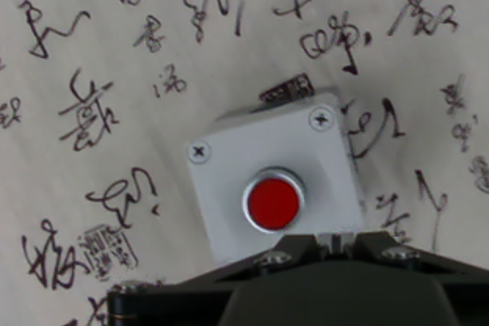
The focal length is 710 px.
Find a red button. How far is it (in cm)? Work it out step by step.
Pixel: (275, 198)
Edge pixels: (246, 203), (300, 203)
Apparent size = 300 - 246 = 54 px
True size: about 2.4 cm
Depth = focal length * true size / apparent size = 710 * 2.4 / 54 = 31.6 cm
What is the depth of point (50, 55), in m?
0.40
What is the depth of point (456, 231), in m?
0.41
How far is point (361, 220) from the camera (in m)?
0.33
